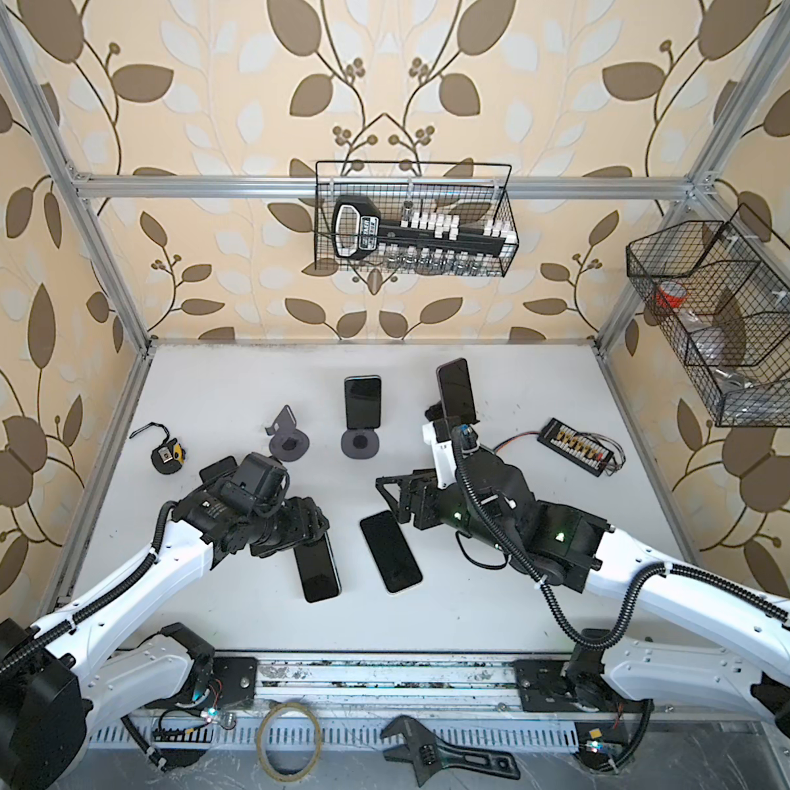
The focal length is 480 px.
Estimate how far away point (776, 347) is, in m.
0.730
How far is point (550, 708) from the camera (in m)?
0.726
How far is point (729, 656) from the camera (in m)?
0.515
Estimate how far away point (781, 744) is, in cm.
69.8
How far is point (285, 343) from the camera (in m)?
1.243
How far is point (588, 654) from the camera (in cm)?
65.8
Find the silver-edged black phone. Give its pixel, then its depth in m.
(399, 569), 0.856 m
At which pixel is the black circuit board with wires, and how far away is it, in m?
(573, 444), 1.017 m
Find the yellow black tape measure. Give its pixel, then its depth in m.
(172, 455), 0.989 m
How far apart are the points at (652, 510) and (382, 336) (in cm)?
70.1
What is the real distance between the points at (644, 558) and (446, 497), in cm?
22.1
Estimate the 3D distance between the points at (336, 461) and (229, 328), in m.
0.470
